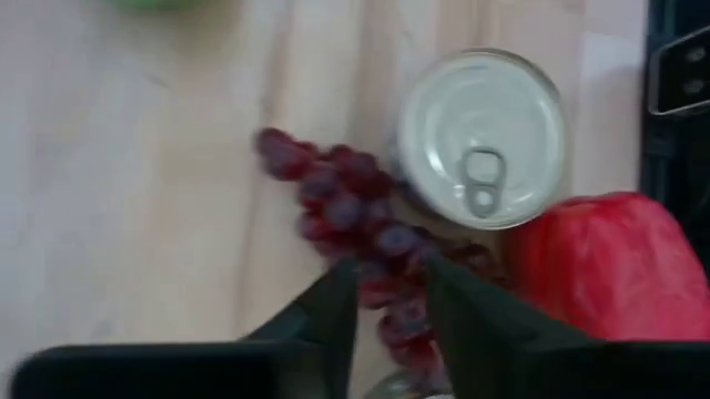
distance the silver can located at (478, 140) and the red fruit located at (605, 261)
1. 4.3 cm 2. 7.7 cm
2
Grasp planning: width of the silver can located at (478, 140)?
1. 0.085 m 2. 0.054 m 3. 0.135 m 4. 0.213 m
1
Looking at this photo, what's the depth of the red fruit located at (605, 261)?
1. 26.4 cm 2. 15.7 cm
2
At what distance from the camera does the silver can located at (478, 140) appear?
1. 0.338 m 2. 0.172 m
2
